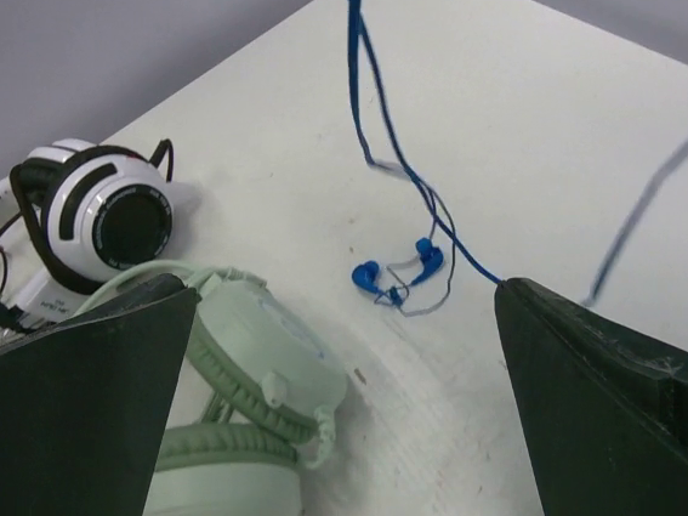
Operator: Is the fingertip distance to the black headphones near <94, 187> shorter than 24 inches? Write 1 for yes and 0 for no.
Robot: 1
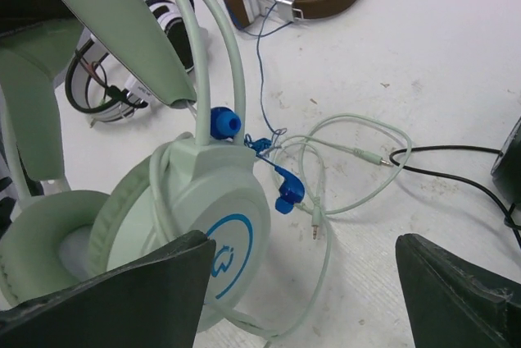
Operator: Is the fingertip distance to the glossy round-cupped white headset shorter than 4 inches? Write 1 for yes and 0 for no.
Robot: 1
